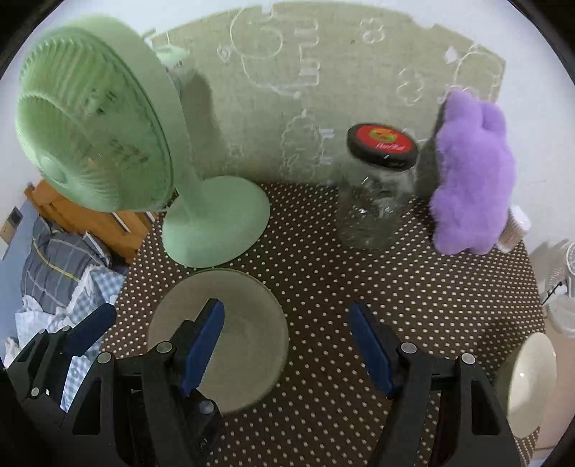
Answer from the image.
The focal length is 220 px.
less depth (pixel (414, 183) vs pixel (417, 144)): pixel (417, 144)
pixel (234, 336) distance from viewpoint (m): 0.182
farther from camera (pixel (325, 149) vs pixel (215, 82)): pixel (325, 149)
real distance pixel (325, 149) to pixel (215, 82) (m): 0.187
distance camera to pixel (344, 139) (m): 0.281
